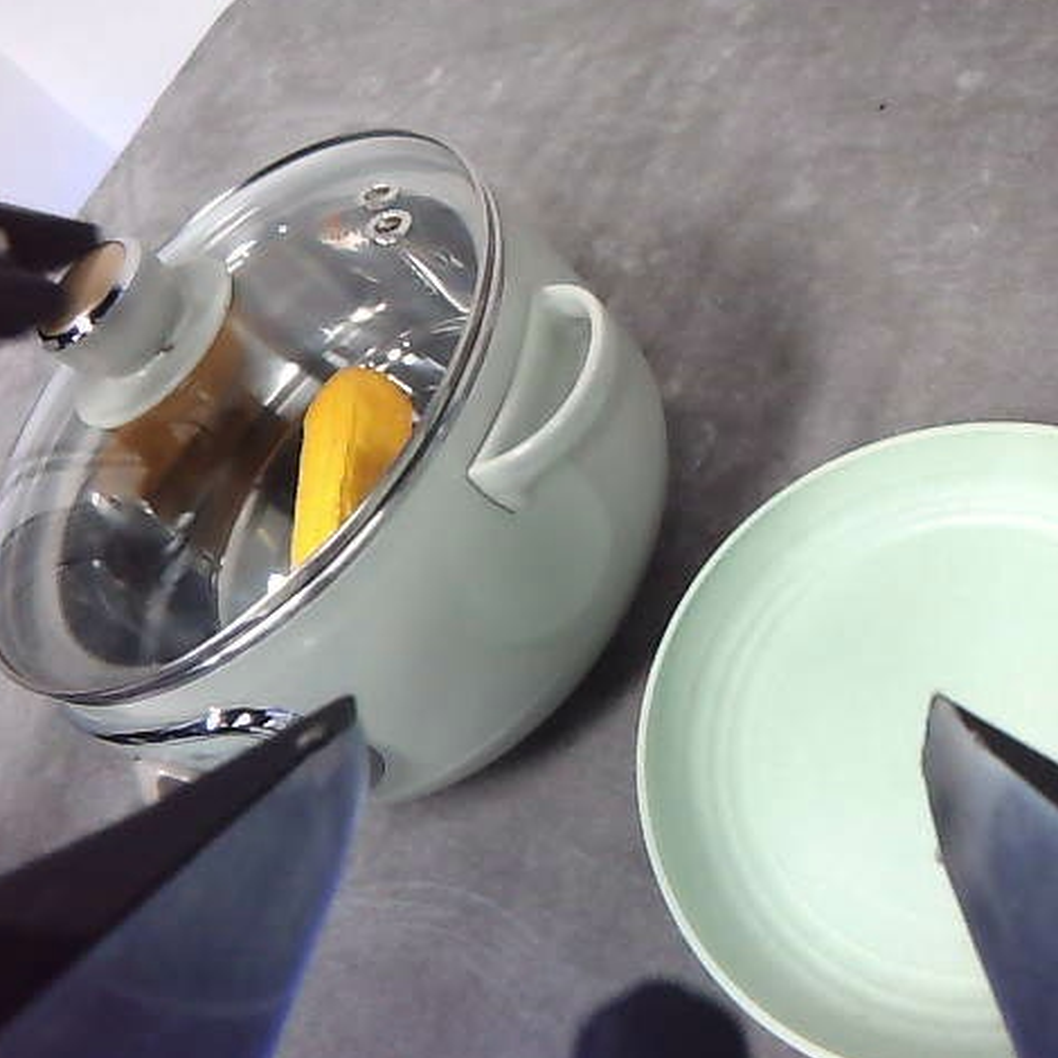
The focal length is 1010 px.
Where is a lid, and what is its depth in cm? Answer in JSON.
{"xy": [248, 392], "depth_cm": 44.6}
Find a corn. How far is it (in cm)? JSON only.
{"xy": [347, 458], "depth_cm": 40.4}
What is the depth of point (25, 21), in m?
1.030
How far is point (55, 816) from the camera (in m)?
0.533
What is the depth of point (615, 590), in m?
0.371
